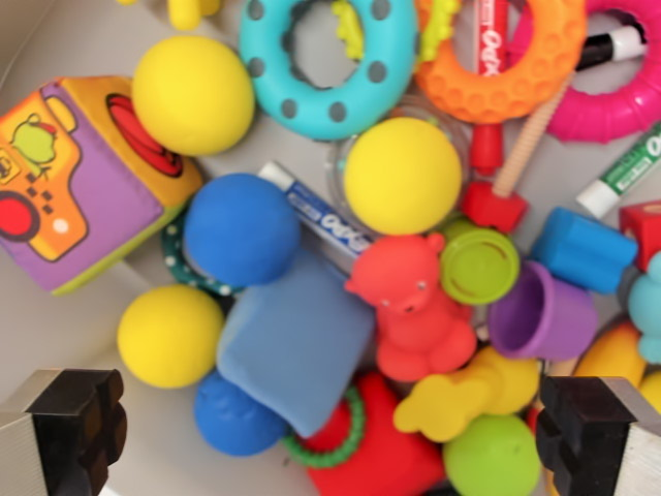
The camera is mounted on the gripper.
measured distance the blue foam block at [296, 333] to the green marker at [634, 165] (inches):
8
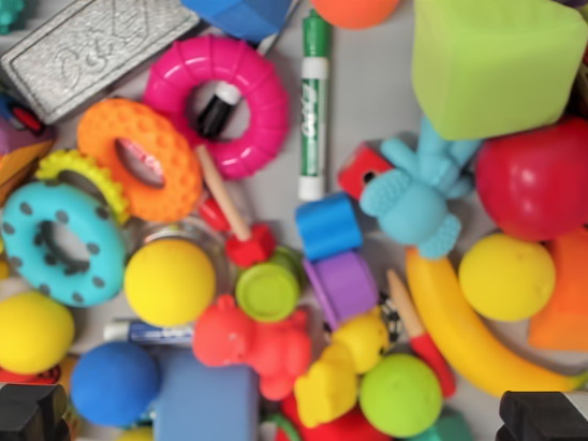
measured distance the banana at [476, 354] to the green cube at [498, 61] (inches):
8
